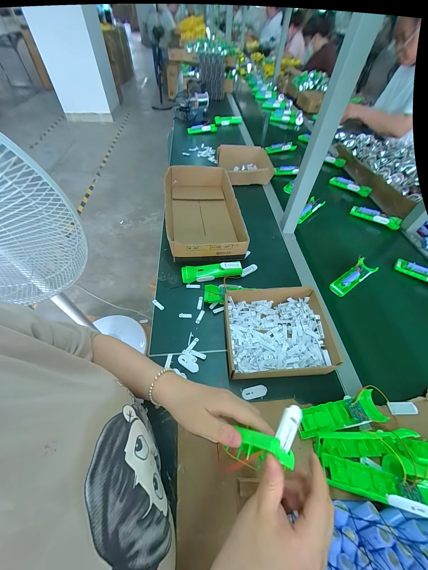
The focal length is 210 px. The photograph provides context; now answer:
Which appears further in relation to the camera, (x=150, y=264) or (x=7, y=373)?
(x=150, y=264)

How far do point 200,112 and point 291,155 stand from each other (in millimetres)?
596

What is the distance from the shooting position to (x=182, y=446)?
0.37 m

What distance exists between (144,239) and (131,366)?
1.57 meters

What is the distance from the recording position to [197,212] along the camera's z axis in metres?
0.80

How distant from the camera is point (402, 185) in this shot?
80.1cm

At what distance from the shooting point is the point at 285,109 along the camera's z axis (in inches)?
55.93

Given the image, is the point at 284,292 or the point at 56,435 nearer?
the point at 56,435

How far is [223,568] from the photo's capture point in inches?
7.96

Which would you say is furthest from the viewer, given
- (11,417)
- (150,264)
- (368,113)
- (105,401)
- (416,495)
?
(150,264)

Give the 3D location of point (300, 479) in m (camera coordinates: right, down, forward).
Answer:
(0.099, 0.223, 0.244)

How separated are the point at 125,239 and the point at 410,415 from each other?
6.118 feet

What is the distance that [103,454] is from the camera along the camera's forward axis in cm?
21.2

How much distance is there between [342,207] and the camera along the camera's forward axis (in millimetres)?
928

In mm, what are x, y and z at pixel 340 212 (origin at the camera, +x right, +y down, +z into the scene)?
(553, -319, 933)

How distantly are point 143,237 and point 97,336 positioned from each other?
1.51 metres

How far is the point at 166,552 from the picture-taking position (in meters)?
0.21

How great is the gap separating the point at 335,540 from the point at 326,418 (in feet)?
0.48

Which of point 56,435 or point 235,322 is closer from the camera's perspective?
point 56,435

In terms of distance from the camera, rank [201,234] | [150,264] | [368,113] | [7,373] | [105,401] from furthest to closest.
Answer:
[150,264] → [368,113] → [201,234] → [105,401] → [7,373]

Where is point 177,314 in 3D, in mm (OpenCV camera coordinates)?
(-89, 72, 523)

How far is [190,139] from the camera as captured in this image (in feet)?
4.03

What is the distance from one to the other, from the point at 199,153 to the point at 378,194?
0.79 metres
